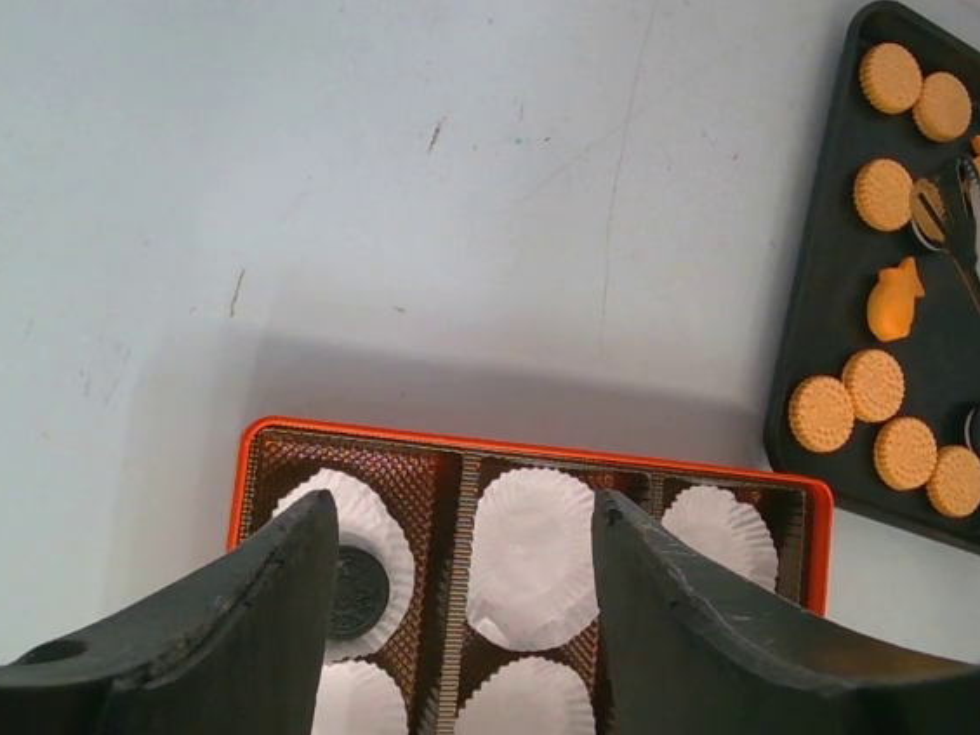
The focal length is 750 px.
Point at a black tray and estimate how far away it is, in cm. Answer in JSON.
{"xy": [946, 355], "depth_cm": 52.7}
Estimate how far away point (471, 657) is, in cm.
38.9
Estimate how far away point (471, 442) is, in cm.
35.4
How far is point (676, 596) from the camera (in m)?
0.090
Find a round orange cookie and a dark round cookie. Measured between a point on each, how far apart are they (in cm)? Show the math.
Round orange cookie: at (904, 440), depth ≈ 49.6 cm
Dark round cookie: at (362, 584), depth ≈ 37.2 cm
Difference in the image plane ≈ 35.0 cm
Depth difference = 49.6 - 37.2 = 12.4 cm
Distance = √(difference in the image plane² + depth difference²) = √(35.0² + 12.4²) = 37.1 cm
